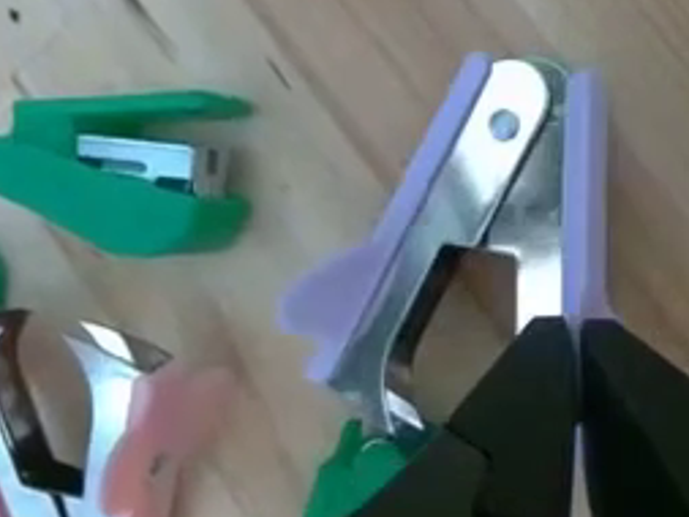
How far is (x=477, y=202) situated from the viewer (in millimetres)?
123

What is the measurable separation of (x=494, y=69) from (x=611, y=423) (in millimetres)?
59

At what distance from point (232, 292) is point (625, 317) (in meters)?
0.064

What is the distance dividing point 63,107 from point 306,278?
0.150 ft

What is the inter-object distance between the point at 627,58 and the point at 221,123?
0.066 m

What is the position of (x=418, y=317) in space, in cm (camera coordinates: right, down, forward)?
(1.1, 0.8, 12.8)

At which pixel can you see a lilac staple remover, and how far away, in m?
[494,178], 0.122 m

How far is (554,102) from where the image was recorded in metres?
0.122

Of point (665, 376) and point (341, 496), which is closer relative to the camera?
point (665, 376)

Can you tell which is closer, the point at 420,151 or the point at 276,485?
the point at 420,151

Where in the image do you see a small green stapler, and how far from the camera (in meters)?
[115,164], 0.142 meters

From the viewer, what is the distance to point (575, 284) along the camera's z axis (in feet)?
0.379

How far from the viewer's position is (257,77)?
14.6 centimetres

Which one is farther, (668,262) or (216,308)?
(216,308)

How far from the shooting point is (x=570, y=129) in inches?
4.71

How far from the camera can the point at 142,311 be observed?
158 mm

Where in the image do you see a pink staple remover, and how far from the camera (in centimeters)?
(34, 417), 15.4 centimeters

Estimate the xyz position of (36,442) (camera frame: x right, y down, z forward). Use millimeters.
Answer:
(-48, 29, 154)

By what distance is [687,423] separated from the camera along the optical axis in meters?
0.073

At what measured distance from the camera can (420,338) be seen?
0.432 ft
